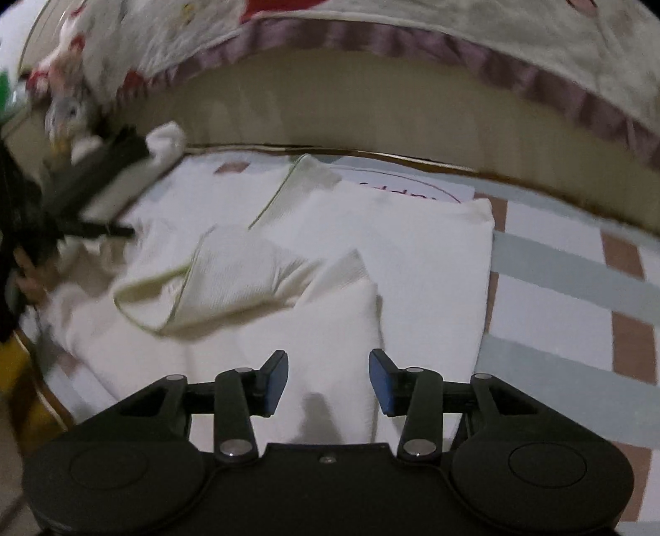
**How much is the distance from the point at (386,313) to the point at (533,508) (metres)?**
0.220 m

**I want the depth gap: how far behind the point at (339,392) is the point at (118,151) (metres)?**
0.268 m

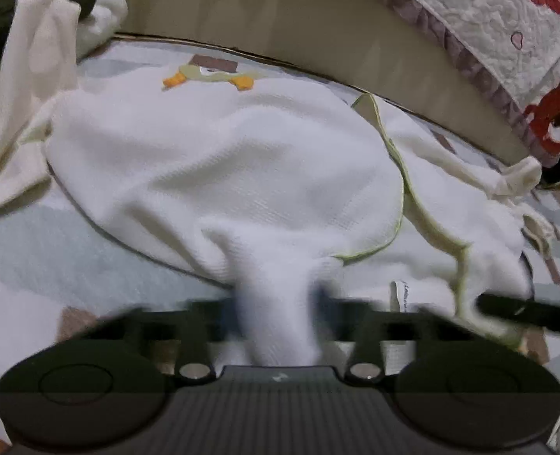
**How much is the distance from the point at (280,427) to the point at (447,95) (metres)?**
0.608 m

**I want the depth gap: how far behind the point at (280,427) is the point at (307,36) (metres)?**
0.365 m

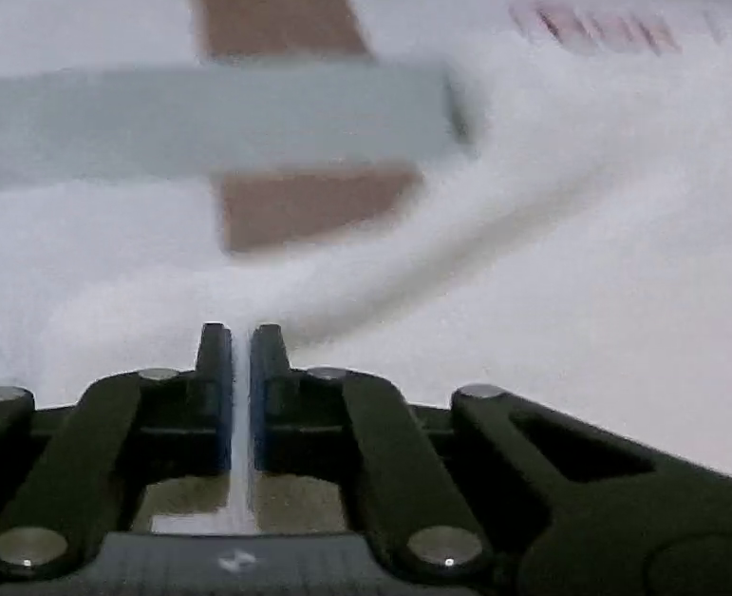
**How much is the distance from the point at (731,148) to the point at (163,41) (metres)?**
0.240 m

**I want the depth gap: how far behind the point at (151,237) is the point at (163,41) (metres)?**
0.062 m

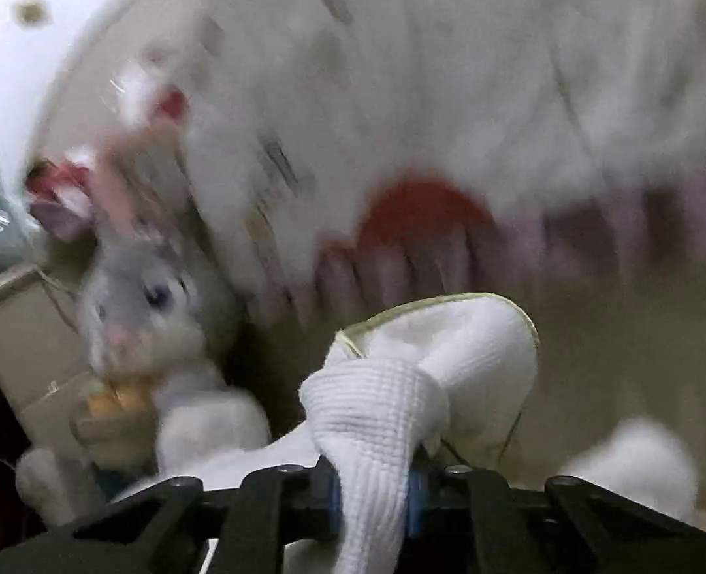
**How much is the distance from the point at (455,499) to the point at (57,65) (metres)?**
1.115 m

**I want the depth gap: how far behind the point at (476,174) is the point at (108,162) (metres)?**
0.285 m

